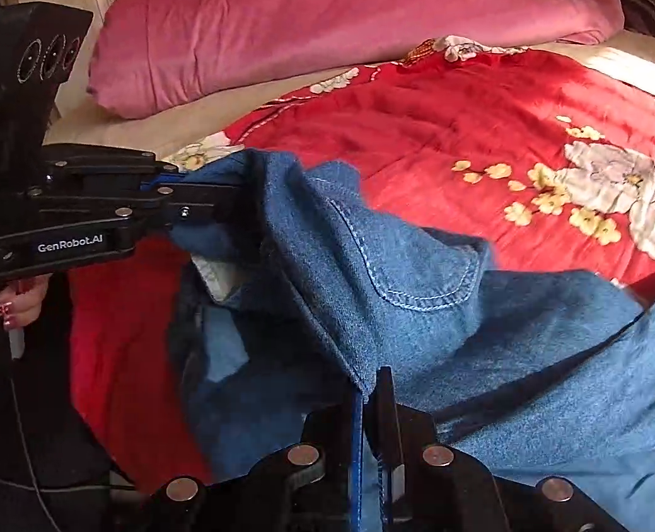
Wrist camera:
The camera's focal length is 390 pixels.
the surface at (590, 424) depth value	12.6 cm
closer one (the surface at (324, 433), the surface at (125, 82))	the surface at (324, 433)
nearest pick (the surface at (243, 51), the surface at (604, 261))	the surface at (604, 261)
the rolled pink duvet at (341, 19) depth (from camera)	55.3 cm
the surface at (232, 124) distance to camera	45.0 cm
camera-to-surface at (188, 483) distance	6.6 cm
